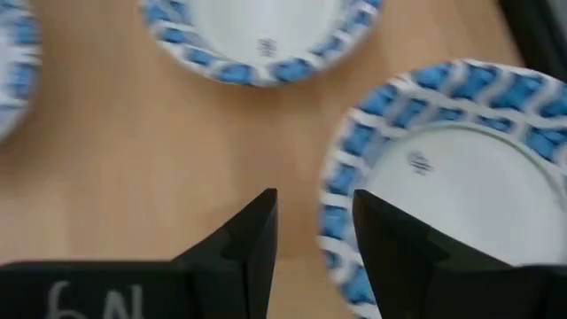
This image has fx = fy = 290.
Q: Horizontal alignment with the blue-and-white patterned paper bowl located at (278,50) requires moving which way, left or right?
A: left
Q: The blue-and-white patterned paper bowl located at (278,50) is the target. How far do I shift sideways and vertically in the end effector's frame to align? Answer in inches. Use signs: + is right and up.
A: [-0.6, 2.2]
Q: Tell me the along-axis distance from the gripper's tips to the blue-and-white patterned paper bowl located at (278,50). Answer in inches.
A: 6.3
